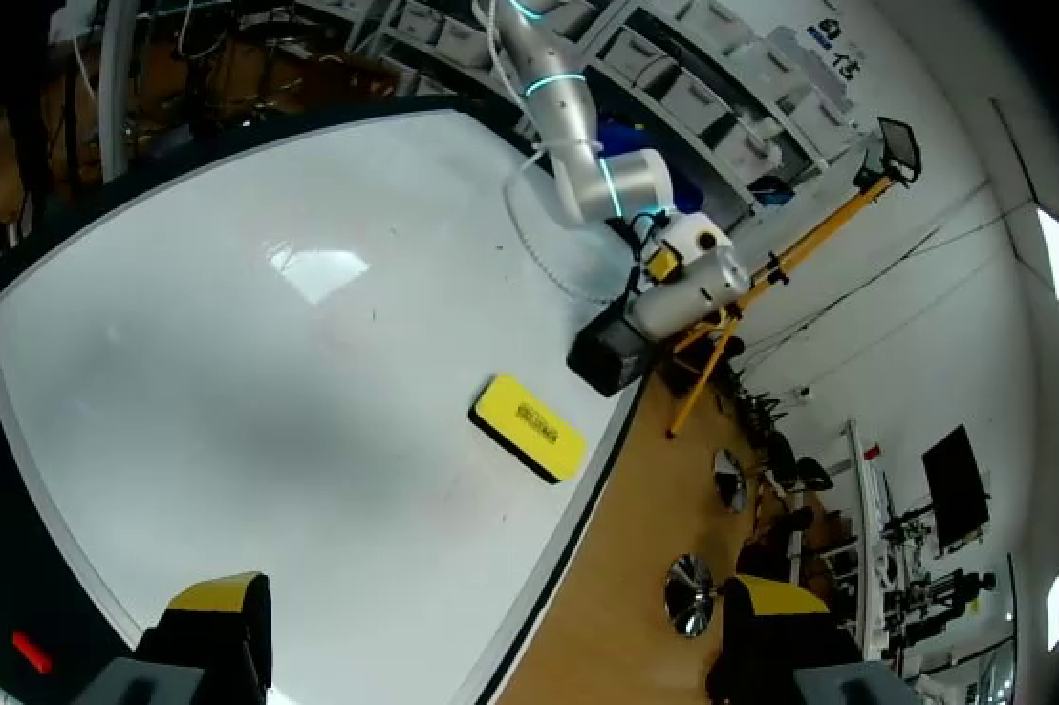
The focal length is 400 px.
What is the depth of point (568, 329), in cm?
49.1
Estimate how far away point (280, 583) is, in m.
0.226
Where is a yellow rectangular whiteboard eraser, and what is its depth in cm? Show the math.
Pixel: (507, 409)
Opposite edges: (484, 392), (577, 469)
Size in the image = √((577 − 484)² + (469 − 392)²) = 121 px
True size ≈ 11.1 cm
Depth = focal length × true size ÷ size in the image = 400 × 11.1 ÷ 121 = 36.7 cm
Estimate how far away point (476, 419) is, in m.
0.365
